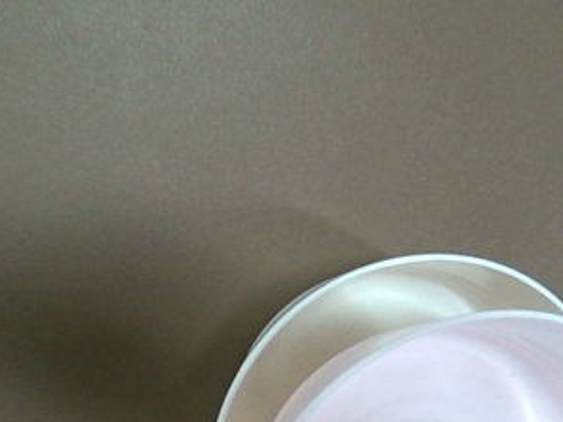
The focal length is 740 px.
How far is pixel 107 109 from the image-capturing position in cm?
22.0

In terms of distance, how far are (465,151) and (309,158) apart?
2.01 inches

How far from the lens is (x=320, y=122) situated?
0.760ft

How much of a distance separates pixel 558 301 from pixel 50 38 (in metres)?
0.180

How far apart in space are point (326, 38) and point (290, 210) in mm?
52

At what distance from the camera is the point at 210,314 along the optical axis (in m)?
0.229

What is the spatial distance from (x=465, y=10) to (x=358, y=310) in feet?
0.323

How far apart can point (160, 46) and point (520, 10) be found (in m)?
0.112

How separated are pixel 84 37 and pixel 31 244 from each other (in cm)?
6.1

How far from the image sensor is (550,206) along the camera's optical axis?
247 millimetres

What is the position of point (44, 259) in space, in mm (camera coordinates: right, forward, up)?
(-70, 219, -15)

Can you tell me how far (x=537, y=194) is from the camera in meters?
0.246

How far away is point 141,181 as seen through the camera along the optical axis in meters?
0.223

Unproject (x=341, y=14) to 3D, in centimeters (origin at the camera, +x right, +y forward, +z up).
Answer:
(1.8, 23.0, 5.8)

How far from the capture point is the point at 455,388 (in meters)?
0.195

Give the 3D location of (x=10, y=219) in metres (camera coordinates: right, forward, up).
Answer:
(-0.079, 0.217, -0.003)

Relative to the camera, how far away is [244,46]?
226 millimetres

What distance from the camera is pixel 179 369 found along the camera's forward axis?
228mm

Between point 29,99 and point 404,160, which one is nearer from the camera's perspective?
point 29,99
